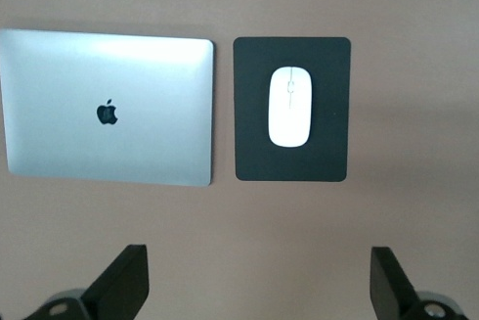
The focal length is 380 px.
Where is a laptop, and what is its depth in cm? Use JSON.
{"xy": [102, 106], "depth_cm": 54.1}
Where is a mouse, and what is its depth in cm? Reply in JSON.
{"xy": [291, 81], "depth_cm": 52.3}
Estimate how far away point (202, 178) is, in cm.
56.0
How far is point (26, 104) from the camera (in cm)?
54.3
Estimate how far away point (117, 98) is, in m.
0.54
